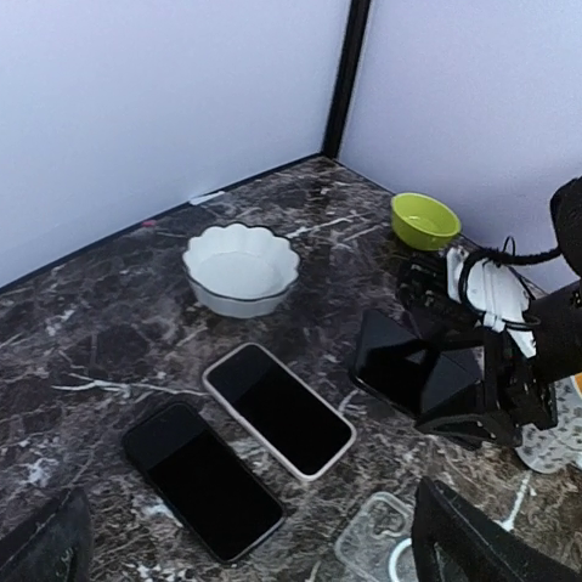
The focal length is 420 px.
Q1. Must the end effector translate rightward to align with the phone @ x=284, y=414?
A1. yep

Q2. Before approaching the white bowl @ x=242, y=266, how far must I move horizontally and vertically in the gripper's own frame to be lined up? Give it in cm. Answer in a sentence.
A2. It's 1 cm to the left and 10 cm down in the gripper's frame.

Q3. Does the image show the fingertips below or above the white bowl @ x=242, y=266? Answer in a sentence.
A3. In the image, the fingertips are below the white bowl @ x=242, y=266.

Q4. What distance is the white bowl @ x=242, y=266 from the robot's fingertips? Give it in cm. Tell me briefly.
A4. 44 cm in a straight line.

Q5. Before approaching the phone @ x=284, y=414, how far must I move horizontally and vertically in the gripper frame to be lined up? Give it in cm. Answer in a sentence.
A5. Aligning the claw with the phone @ x=284, y=414 in the gripper's own frame takes 3 cm to the right and 17 cm down.

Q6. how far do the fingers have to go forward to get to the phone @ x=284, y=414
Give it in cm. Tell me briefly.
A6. 24 cm ahead.

